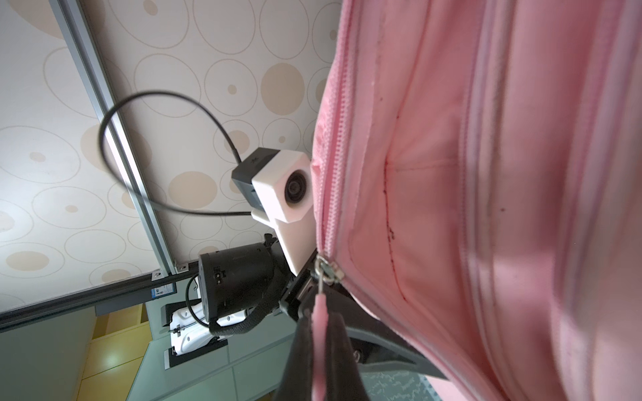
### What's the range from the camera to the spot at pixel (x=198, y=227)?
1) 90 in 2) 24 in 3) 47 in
2

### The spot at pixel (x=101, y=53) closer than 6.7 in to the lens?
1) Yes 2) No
2

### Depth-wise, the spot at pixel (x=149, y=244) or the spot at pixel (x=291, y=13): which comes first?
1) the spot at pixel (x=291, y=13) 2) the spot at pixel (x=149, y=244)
1

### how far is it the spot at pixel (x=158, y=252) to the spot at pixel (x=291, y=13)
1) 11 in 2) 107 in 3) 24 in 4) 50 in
3

